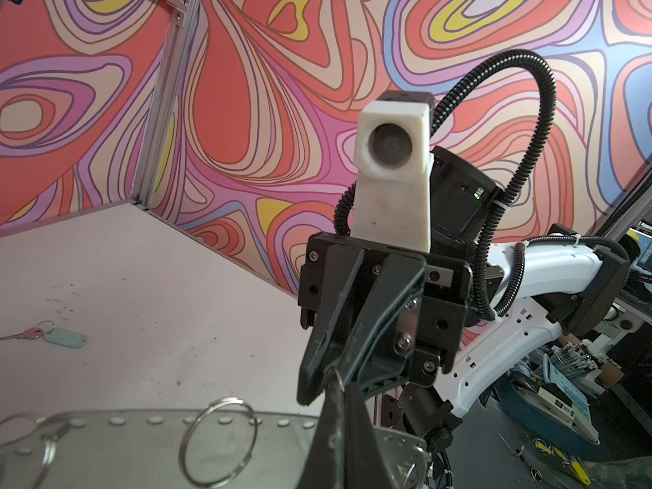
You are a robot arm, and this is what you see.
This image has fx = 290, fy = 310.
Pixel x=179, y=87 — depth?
71.5 cm.

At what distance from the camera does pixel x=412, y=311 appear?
15.3 cm.

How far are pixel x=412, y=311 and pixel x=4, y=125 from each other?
67.4 cm.

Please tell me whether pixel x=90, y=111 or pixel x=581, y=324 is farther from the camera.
Pixel x=90, y=111.

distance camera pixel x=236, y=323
59.1 cm.

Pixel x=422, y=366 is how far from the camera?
16.8 cm.

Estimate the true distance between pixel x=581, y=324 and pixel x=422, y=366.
35.8 cm.

